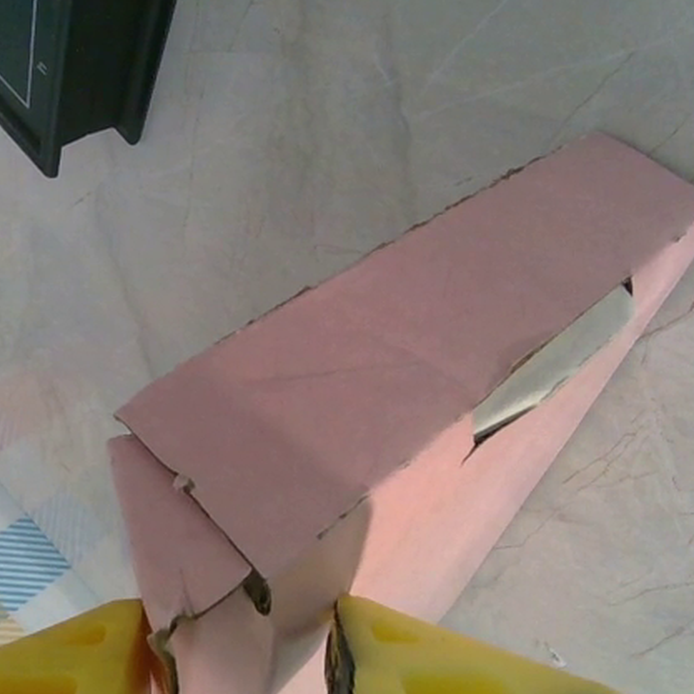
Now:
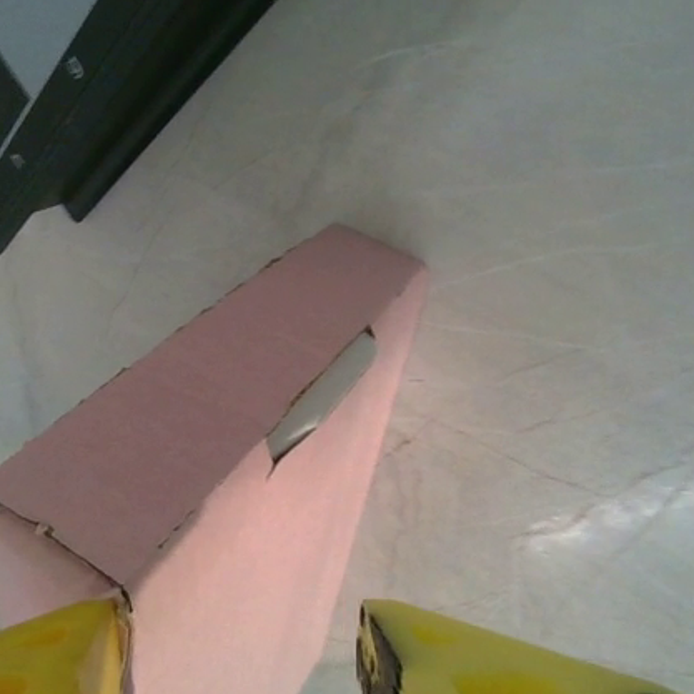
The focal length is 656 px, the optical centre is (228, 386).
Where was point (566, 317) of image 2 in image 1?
[610, 16]
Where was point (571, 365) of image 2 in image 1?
[634, 79]
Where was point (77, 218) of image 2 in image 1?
[132, 141]
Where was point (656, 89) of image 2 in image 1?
out of view
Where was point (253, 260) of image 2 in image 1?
[281, 112]
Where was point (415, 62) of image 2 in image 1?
out of view
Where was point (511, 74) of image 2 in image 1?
out of view
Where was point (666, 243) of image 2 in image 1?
out of view
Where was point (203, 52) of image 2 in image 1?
out of view
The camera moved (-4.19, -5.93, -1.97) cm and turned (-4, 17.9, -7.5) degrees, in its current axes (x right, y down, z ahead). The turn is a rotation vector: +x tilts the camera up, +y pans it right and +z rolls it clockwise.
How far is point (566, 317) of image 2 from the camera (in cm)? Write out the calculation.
In image 1: (610, 16)
Lens distortion: small
Corrected for the turn = (610, 16) rotated by (4, -17.9, 7.5) degrees = (422, 42)
Parallax in y = 42 − 317 = -275 px
Pixels from centre = 42 − 386 = -344 px
Depth = (focal length × move down − pixels from centre × move ahead) / parallax = (656 × (-5.93) − (-344) × (-1.97)) / (-275) = (-3890.08 − 677.68) / (-275) = -4567.76 / (-275) = 16.6 cm
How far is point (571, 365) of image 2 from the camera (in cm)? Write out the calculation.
In image 1: (634, 79)
Lens distortion: small
Corrected for the turn = (634, 79) rotated by (4, -17.9, 7.5) degrees = (432, 105)
Parallax in y = 105 − 365 = -260 px
Pixels from centre = 105 − 386 = -281 px
Depth = (focal length × move down − pixels from centre × move ahead) / parallax = (656 × (-5.93) − (-281) × (-1.97)) / (-260) = (-3890.08 − 553.57) / (-260) = -4443.65 / (-260) = 17.1 cm
